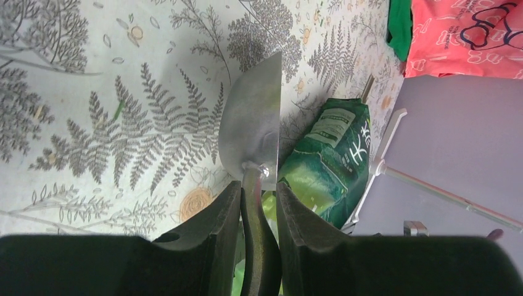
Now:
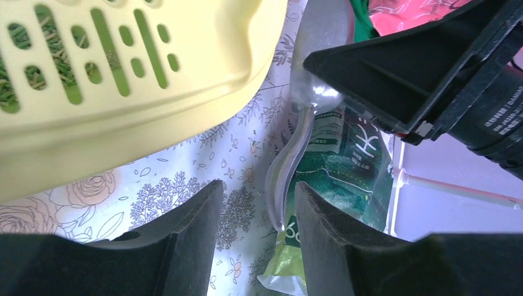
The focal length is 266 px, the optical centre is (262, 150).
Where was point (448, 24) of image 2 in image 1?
moved
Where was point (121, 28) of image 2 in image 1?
out of view
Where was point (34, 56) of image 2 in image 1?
out of view
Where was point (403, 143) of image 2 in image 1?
[391, 135]
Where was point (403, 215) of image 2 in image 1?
[370, 201]
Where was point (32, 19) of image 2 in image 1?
out of view
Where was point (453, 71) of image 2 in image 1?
out of view
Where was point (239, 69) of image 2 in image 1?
out of view
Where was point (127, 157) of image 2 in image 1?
out of view
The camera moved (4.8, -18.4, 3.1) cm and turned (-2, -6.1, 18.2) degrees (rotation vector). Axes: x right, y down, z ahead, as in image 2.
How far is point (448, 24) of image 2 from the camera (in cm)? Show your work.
Match in image 1: it moved, so can't triangulate
Depth by eye ≈ 14.6 cm
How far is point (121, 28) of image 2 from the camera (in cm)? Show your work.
Match in image 1: out of view, so can't triangulate
Depth by eye ≈ 8.0 cm
